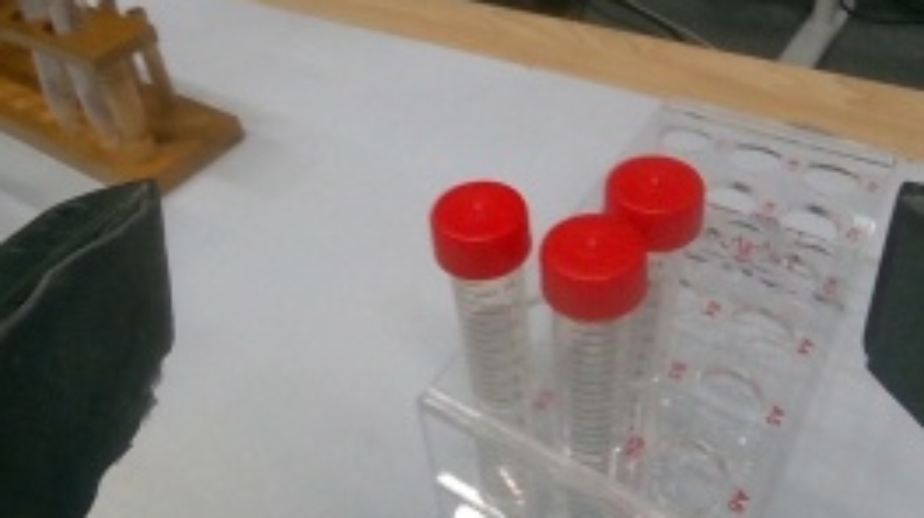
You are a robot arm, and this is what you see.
Width-wise, the red cap @ (481, 215) comes in at 19mm.
Of the wooden tube rack and the red-capped test tube @ (656, 183), the one nearer the lens is the red-capped test tube.
